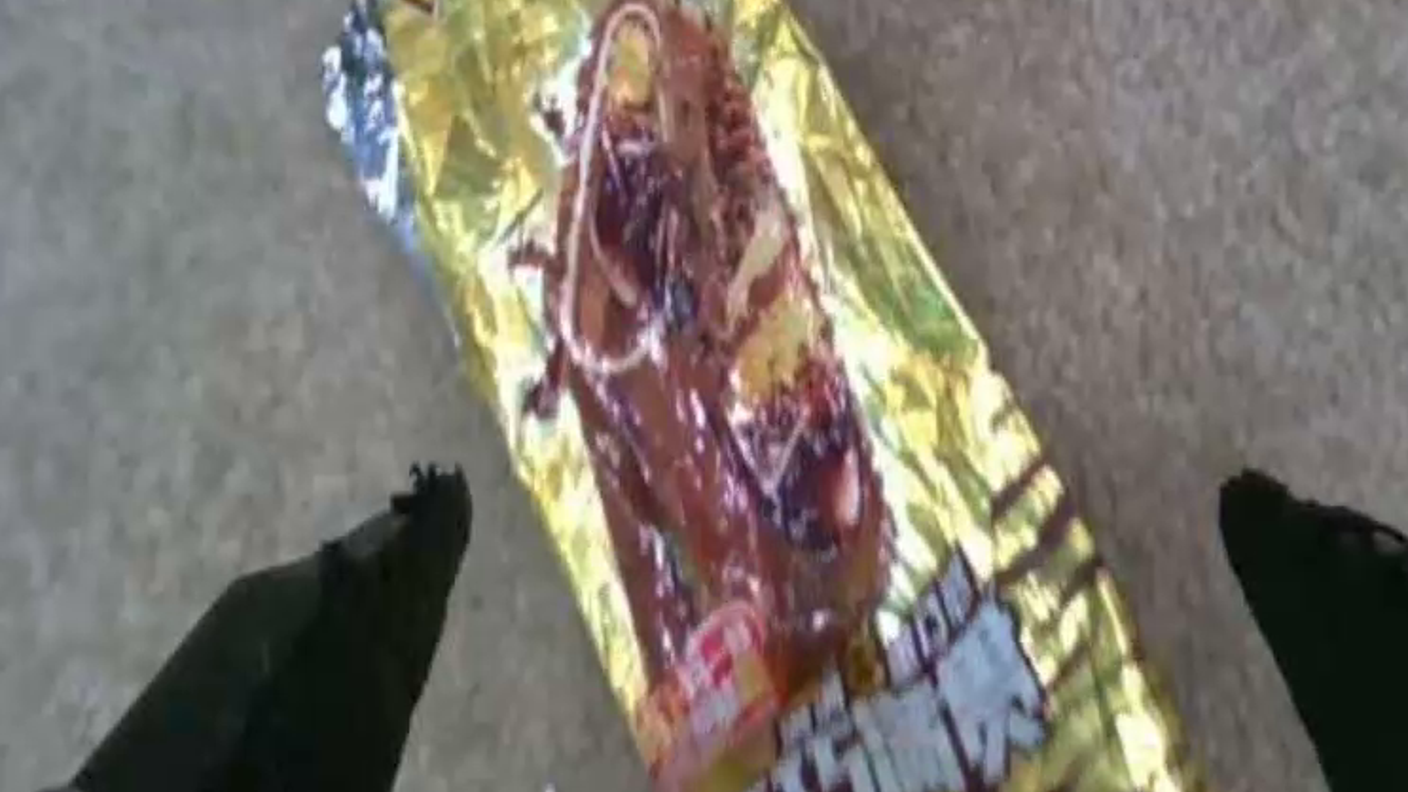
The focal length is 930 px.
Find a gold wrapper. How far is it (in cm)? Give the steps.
Location: (738, 391)
Endpoints: (541, 510), (958, 302)
Span in pixels = √((958 - 541)² + (510 - 302)²) = 466 px
Physical span ≈ 7.2 cm
Distance from the camera = focal length · physical span / span in pixels = 930 · 7.2 / 466 = 14.4 cm
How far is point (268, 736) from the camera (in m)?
0.078
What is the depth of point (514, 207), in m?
0.156
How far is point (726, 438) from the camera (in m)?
0.148
